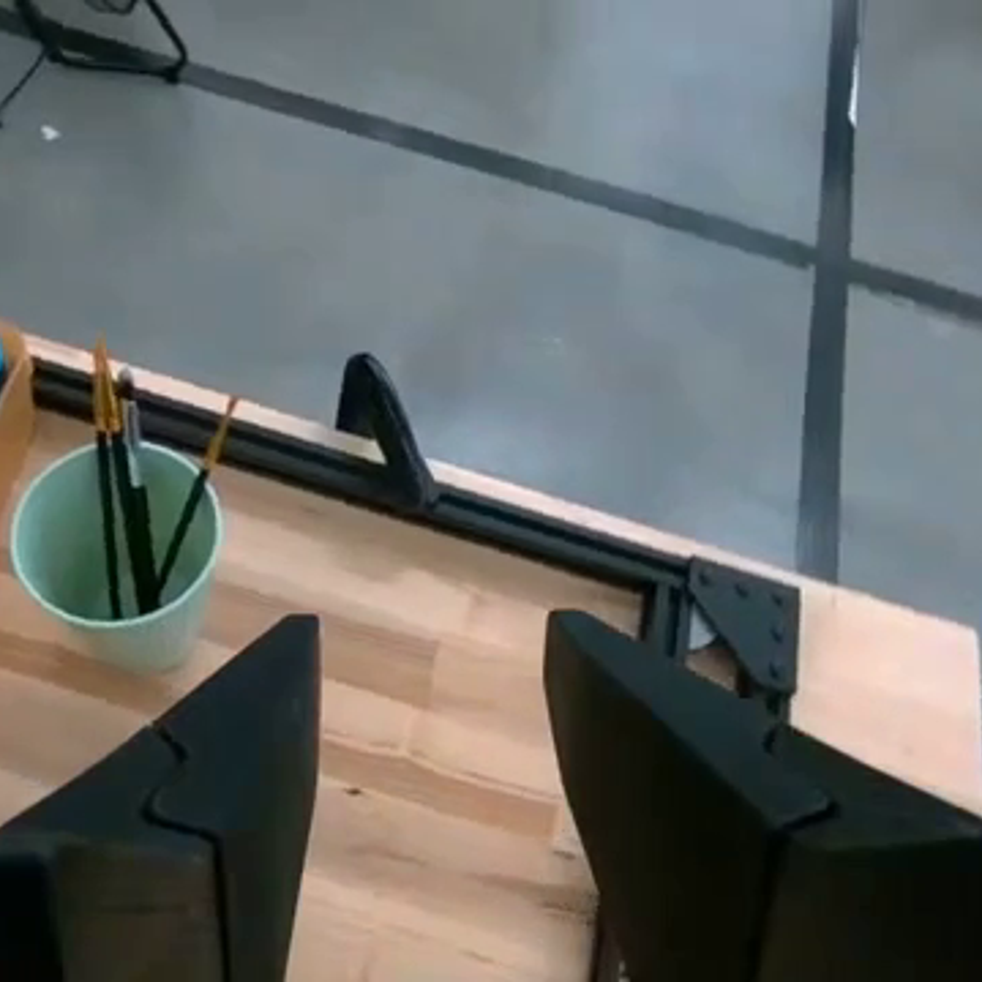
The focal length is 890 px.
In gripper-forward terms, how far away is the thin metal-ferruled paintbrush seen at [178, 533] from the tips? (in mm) Roughly 251 millimetres ahead of the tips.
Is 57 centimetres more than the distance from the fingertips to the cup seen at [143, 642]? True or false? true
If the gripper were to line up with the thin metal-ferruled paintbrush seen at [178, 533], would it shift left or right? Left.
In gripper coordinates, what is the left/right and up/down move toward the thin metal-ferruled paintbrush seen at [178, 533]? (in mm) The gripper should go 91 millimetres left and 94 millimetres down.
